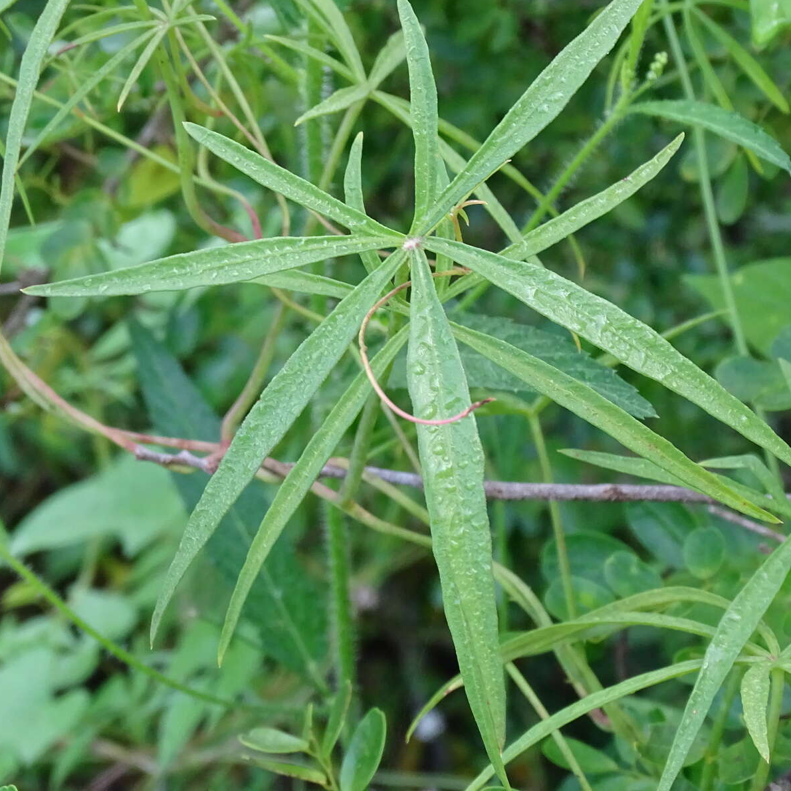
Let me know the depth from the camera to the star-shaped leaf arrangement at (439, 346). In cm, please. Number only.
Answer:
26
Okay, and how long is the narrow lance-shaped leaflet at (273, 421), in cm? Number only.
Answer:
8
